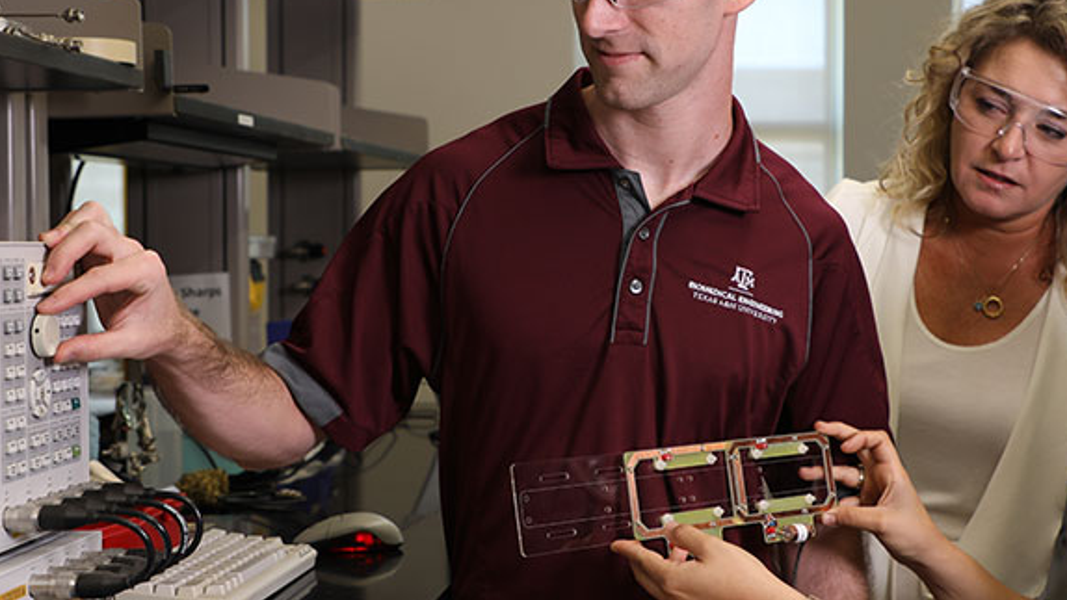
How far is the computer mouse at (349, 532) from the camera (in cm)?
179.9
